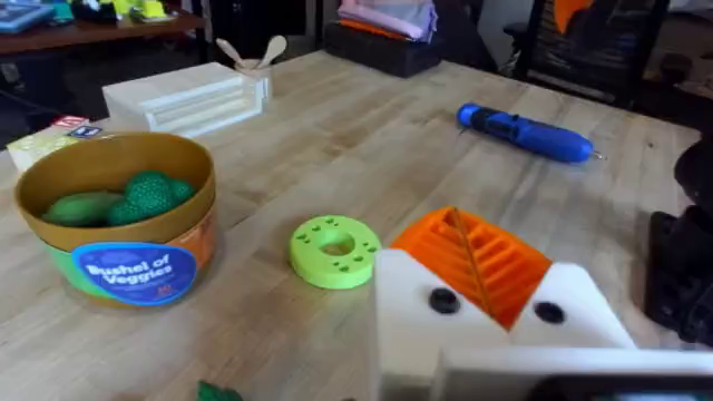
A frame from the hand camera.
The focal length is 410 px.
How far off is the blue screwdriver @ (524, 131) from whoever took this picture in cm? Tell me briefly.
Relative to the camera, the blue screwdriver @ (524, 131) sits at a depth of 62.0 cm.
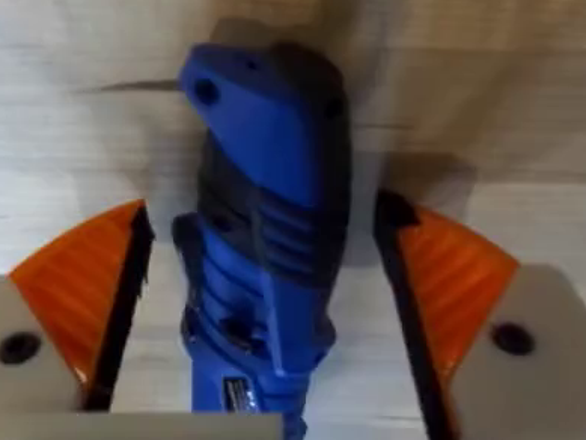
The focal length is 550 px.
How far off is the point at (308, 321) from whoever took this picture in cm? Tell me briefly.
Relative to the camera, the point at (308, 321) sits at a depth of 20.1 cm.
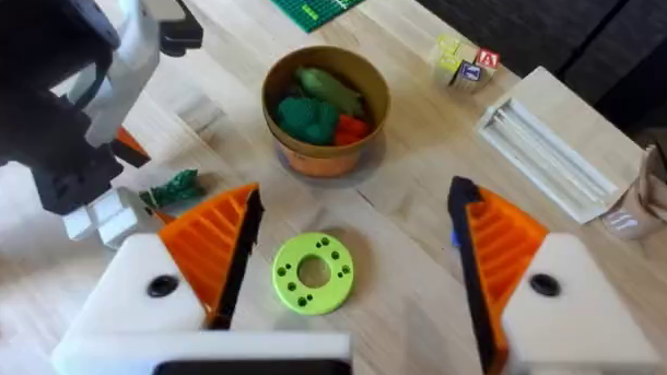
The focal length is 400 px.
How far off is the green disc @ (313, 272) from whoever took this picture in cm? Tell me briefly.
Relative to the camera, the green disc @ (313, 272) sits at a depth of 45.9 cm.
